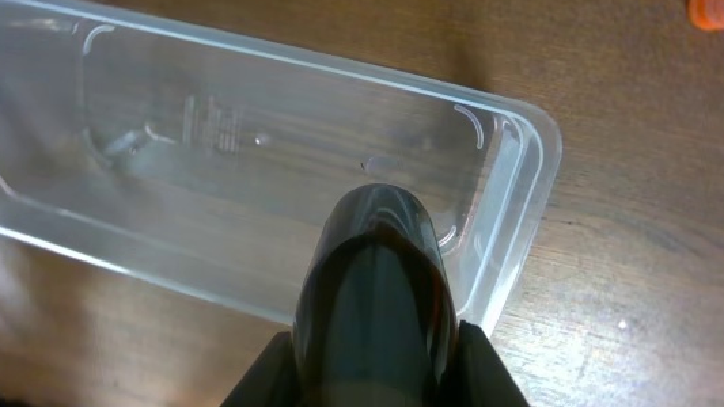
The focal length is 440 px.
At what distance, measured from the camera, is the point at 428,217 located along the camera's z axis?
293mm

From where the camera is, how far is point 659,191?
10.62 inches

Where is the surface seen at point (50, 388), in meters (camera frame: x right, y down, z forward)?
(-0.309, 0.184, 0.428)

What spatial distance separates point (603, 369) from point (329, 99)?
26.7 centimetres

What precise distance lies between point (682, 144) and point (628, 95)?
0.142 feet

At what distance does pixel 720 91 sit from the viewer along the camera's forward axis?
9.72 inches

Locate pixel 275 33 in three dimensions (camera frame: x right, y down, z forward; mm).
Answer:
(-56, -109, 278)

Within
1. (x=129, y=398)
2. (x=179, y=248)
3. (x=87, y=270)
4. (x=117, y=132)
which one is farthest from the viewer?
(x=129, y=398)

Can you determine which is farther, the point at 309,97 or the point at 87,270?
the point at 87,270

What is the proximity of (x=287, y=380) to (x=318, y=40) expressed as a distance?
23.9 cm

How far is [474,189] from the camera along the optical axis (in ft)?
0.95

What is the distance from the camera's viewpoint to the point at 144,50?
0.971 feet

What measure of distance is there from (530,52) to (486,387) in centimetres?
23.3

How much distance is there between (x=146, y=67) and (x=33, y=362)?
12.89 inches

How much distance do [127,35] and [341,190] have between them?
18.2 cm

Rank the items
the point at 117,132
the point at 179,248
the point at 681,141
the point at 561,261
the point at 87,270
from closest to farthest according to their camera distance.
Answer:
the point at 681,141 → the point at 561,261 → the point at 117,132 → the point at 179,248 → the point at 87,270

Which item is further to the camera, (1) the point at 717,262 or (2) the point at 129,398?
(2) the point at 129,398

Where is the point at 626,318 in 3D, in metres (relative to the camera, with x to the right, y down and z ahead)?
(0.177, 0.077, 0.300)

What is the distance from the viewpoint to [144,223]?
13.50 inches

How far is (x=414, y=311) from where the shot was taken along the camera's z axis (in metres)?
0.08

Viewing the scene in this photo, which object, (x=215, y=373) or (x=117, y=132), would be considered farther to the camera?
(x=215, y=373)

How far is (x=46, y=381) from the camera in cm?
42.6

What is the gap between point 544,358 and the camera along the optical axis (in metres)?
0.32
